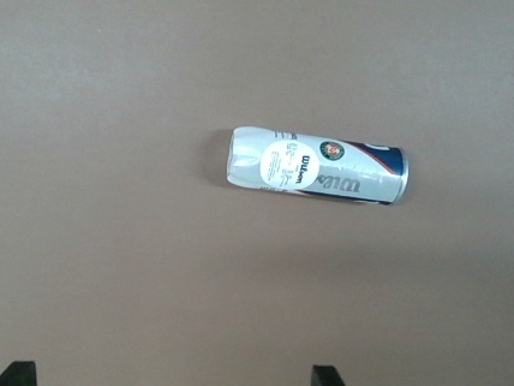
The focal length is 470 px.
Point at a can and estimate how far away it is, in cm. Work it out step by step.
Pixel: (276, 161)
Edges: (230, 154), (406, 179)
Size in the image = √((406 − 230)² + (179 − 154)²) = 178 px
Actual size ≈ 21.4 cm
Depth = focal length × actual size ÷ size in the image = 470 × 21.4 ÷ 178 = 56.5 cm
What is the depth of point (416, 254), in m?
0.65
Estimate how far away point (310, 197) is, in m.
0.63
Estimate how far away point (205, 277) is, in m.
0.66
